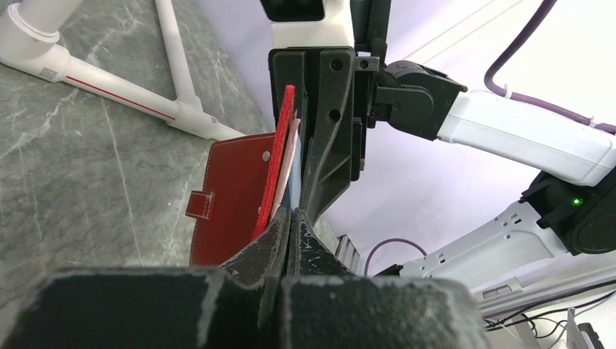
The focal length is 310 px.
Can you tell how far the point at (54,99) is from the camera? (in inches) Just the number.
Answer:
11.1
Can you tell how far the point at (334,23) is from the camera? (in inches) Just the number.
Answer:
8.3
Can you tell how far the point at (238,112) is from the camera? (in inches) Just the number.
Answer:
23.5
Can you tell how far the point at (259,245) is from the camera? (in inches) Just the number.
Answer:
3.8
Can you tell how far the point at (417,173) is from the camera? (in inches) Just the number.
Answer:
27.4
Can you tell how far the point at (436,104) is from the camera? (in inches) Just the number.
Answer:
11.6
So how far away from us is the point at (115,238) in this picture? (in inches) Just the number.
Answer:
10.7
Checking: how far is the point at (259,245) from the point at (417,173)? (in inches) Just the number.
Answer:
25.8
